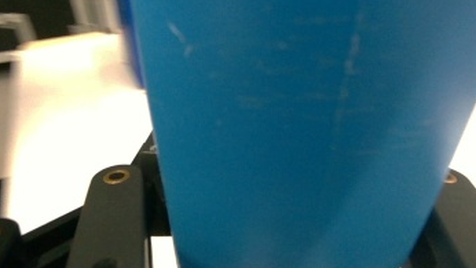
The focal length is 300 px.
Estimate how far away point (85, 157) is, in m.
0.28
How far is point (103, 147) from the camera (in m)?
0.29
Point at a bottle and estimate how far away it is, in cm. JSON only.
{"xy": [312, 99], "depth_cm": 4.3}
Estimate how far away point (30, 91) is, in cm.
37.5
